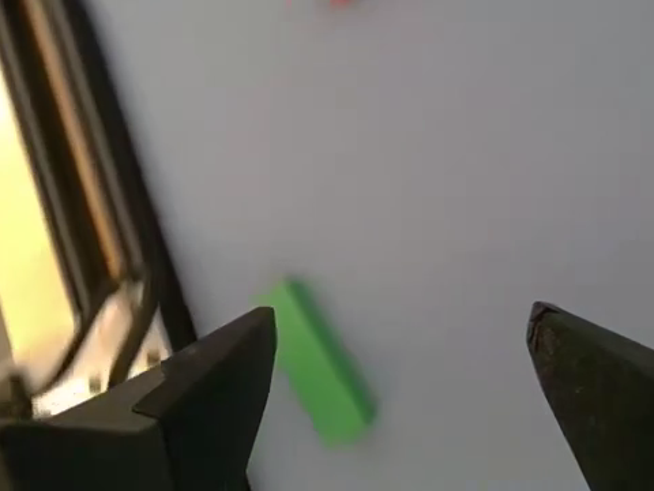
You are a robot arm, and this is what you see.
With respect to the gripper tips, the lateral displacement of the green cuboid is 3 centimetres to the left.
The camera sees the green cuboid at a depth of 20 centimetres.
